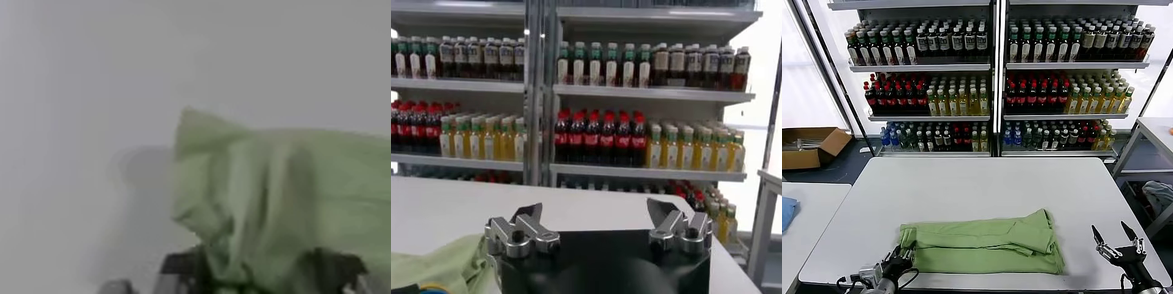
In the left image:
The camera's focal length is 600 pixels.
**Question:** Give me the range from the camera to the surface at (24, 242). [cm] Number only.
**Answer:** 24.1

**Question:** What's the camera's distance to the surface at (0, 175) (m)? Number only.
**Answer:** 0.270

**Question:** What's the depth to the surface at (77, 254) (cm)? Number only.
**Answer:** 23.8

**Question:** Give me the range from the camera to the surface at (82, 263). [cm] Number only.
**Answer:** 23.4

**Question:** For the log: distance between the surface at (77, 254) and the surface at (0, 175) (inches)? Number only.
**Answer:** 2.3

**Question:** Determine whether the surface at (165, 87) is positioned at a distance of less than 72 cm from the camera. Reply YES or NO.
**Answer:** YES

